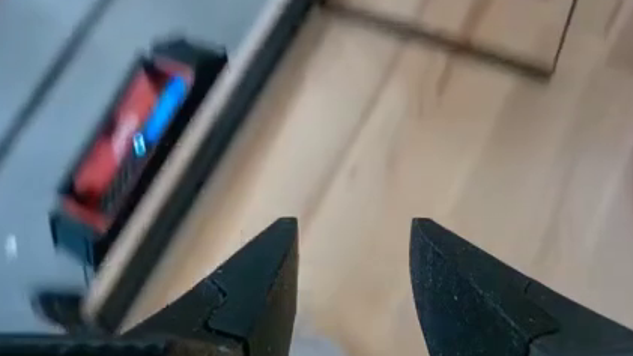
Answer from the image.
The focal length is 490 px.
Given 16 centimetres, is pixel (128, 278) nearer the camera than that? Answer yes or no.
No
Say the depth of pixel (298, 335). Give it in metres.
About 0.355 metres
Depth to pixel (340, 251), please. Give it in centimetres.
About 36.5 centimetres
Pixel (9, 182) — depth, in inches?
About 63.6 inches
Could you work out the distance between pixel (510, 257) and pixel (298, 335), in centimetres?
About 15.8 centimetres
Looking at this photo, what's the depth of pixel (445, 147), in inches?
About 14.4 inches
